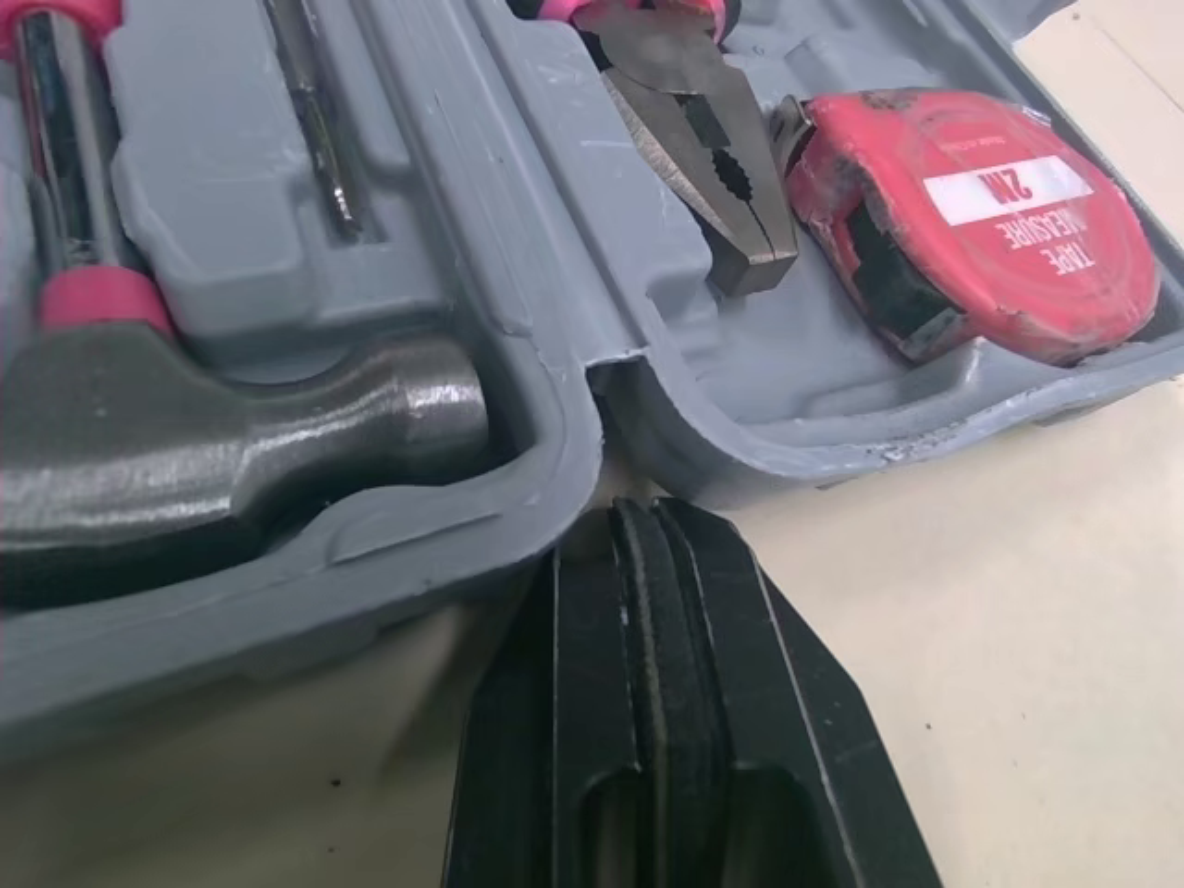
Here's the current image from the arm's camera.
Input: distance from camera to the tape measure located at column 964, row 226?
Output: 12.0 centimeters.
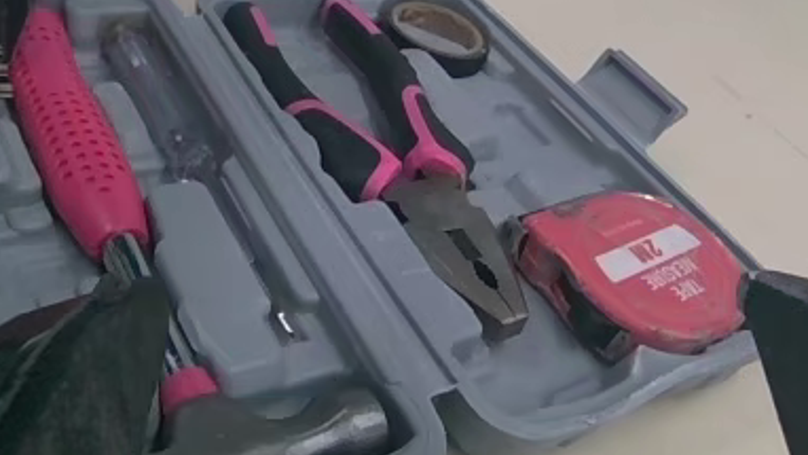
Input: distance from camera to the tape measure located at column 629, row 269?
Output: 23.8 centimeters.
